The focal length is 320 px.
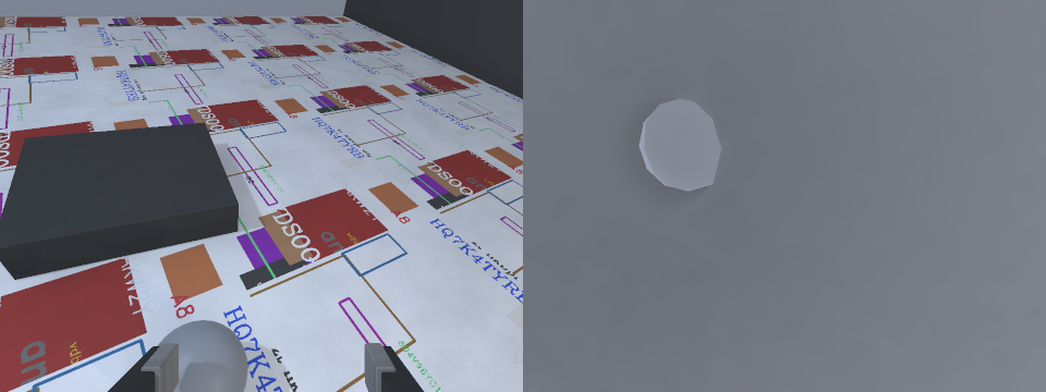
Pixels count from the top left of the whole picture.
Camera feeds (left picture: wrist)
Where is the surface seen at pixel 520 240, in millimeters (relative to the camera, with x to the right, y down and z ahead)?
(271, 46, 308)

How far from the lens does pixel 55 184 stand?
0.272 meters

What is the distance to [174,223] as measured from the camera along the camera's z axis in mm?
261

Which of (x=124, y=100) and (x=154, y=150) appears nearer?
(x=154, y=150)

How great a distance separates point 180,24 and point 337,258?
27.60 inches

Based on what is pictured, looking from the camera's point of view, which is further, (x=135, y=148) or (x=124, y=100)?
(x=124, y=100)

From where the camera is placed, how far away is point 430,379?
20.6cm

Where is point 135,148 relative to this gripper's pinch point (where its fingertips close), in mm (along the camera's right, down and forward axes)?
(-124, -119, 177)

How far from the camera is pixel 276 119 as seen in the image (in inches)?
17.89

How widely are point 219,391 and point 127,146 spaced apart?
0.241m

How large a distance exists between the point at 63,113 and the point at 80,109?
20mm

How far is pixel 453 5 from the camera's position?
2.239 ft

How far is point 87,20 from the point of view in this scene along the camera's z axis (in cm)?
70.2

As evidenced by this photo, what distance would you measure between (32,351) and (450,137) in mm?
530

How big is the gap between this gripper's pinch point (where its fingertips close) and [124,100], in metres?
0.427

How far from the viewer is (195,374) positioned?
15.6 cm

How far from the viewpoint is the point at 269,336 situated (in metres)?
0.223

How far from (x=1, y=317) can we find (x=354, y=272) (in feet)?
0.838

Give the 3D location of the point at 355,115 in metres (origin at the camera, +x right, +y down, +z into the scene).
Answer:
(0.150, -0.128, 0.488)

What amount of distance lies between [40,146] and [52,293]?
143mm

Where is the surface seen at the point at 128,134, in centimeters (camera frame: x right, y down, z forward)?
(-13.2, -6.2, 33.3)

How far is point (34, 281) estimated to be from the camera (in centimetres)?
24.7
